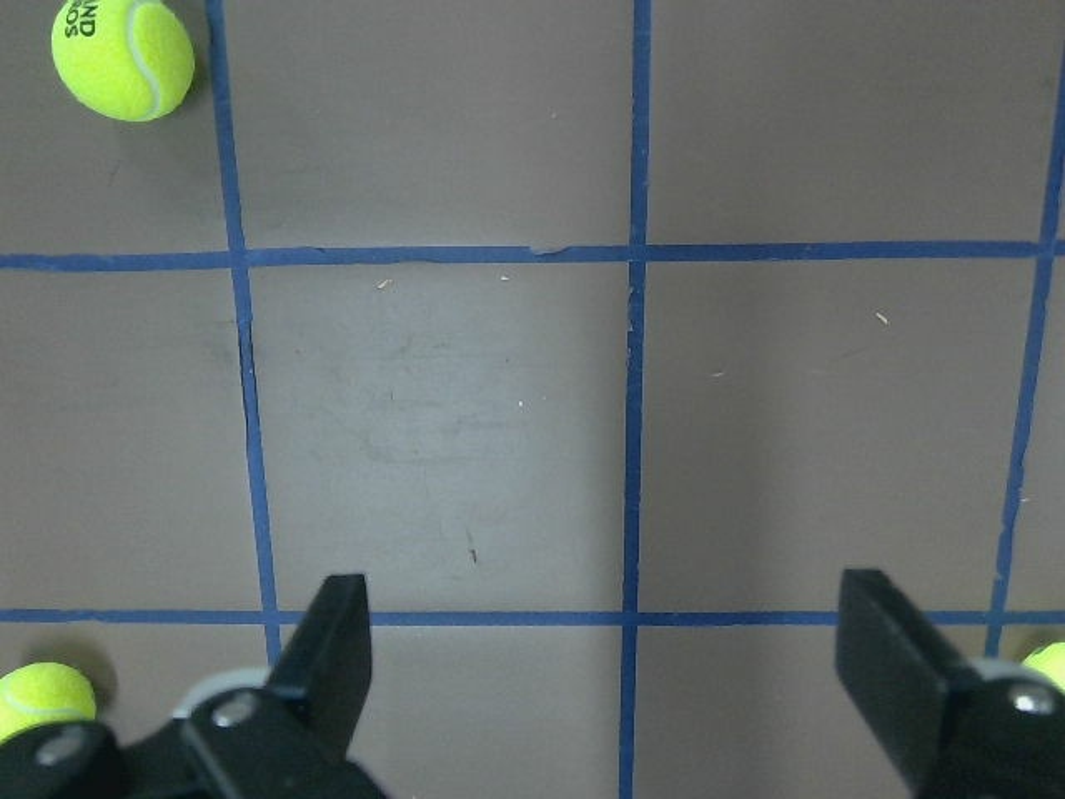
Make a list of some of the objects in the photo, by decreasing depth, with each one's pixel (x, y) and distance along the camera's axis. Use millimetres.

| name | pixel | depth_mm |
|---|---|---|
| yellow tennis ball | [34, 694] | 479 |
| yellow tennis ball | [125, 60] | 384 |

